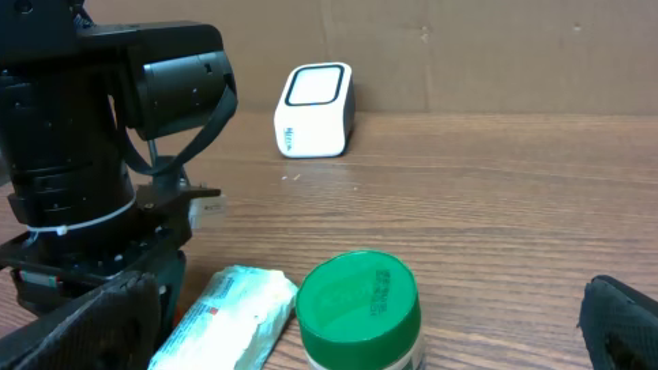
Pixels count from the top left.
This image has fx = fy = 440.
The green-lidded jar lies roughly 14.2 cm from the fingertips.
